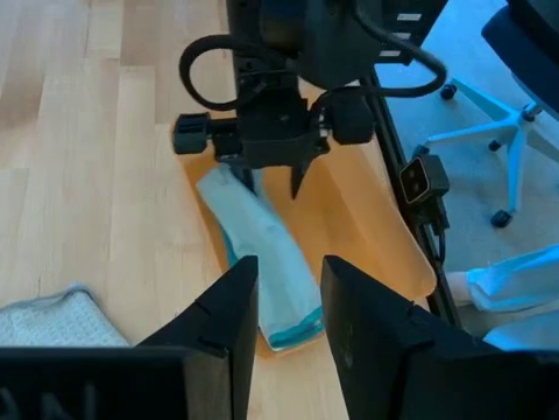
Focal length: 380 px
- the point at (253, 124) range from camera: 0.305 metres.
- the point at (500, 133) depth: 1.628 metres.
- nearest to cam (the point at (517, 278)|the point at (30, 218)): The point at (30, 218).
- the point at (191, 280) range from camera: 0.386 metres.
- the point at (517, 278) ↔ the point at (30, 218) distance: 1.111 metres.
